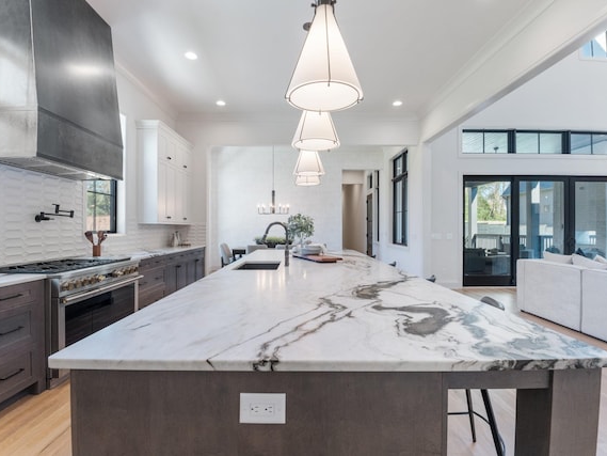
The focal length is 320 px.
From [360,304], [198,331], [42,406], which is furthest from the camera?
[42,406]

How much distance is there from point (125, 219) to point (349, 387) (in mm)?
4186

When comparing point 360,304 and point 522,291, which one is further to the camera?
point 522,291

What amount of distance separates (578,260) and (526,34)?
8.84ft

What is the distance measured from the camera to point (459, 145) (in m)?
6.62

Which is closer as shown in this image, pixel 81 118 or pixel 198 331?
pixel 198 331

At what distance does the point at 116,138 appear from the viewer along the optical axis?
3.23m

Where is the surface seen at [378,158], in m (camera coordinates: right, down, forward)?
(2.17, -2.03, 9.52)

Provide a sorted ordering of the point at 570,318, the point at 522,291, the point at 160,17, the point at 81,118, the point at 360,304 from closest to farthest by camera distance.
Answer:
1. the point at 360,304
2. the point at 81,118
3. the point at 160,17
4. the point at 570,318
5. the point at 522,291

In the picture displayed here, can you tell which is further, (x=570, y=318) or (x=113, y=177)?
(x=570, y=318)

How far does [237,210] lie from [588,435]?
9.23 m

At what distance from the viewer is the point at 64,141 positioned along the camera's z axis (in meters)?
2.44

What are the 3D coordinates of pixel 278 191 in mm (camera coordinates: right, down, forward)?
(-732, -1071, 9566)

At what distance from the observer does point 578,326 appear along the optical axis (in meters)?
3.77

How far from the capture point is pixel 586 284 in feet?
12.0

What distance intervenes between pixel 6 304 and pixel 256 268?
1.72 metres

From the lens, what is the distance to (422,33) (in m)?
3.48

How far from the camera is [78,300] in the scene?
245 cm

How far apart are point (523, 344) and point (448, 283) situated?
617cm

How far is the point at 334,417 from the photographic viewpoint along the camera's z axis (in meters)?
0.79

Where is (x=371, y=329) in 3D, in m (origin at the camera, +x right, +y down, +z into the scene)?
(0.21, 0.31, 0.98)

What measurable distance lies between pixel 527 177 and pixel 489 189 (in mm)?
743

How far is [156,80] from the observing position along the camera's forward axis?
4.48 meters
